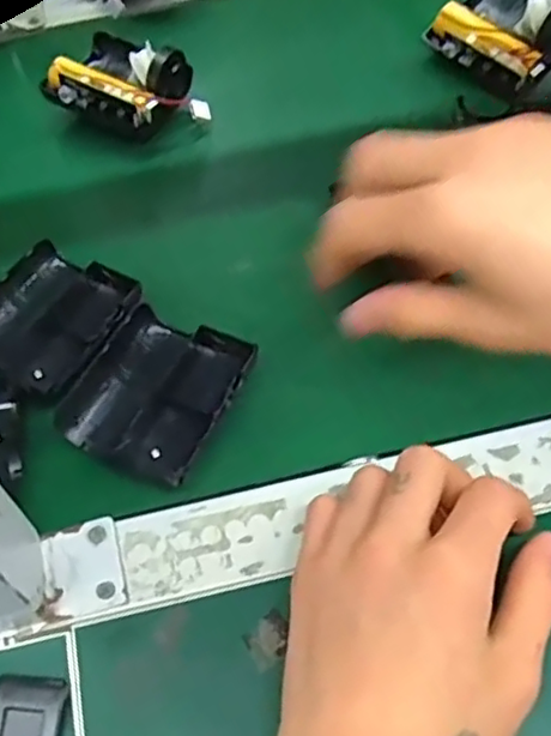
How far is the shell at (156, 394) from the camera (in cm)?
34.7
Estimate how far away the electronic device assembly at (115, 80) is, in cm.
46.9
